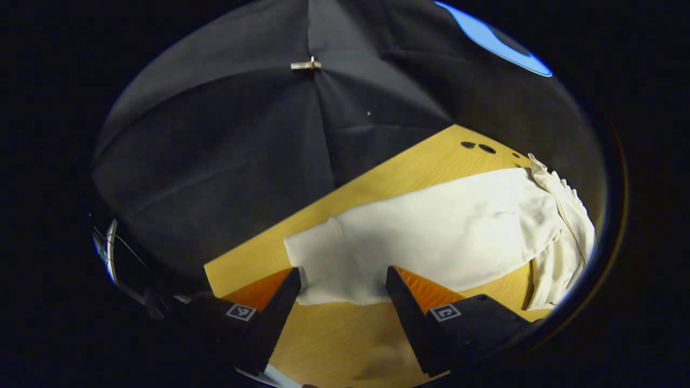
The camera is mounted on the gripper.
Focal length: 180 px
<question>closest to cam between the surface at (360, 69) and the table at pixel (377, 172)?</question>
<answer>That's the table at pixel (377, 172).</answer>
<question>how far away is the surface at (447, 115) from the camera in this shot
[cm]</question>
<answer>The depth is 44.3cm.</answer>
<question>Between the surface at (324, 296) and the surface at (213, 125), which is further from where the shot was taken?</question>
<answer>Probably the surface at (213, 125).</answer>
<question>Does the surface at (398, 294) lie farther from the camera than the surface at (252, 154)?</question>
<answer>Nope.</answer>
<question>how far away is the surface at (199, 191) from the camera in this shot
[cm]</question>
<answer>46.2cm or so.</answer>
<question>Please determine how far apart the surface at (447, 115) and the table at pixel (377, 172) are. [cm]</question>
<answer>About 43.7cm apart.</answer>
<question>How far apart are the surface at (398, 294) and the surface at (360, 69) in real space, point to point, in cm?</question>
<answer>Straight line: 62.6cm.</answer>
